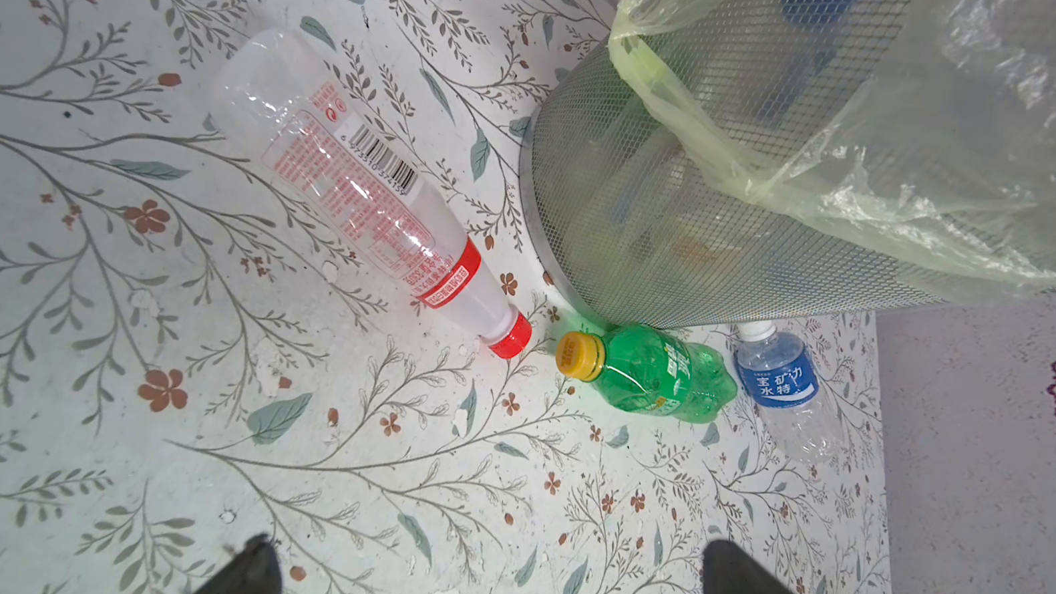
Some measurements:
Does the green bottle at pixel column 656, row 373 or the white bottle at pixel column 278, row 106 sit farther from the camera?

the green bottle

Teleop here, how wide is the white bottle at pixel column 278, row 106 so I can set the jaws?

4.8 cm

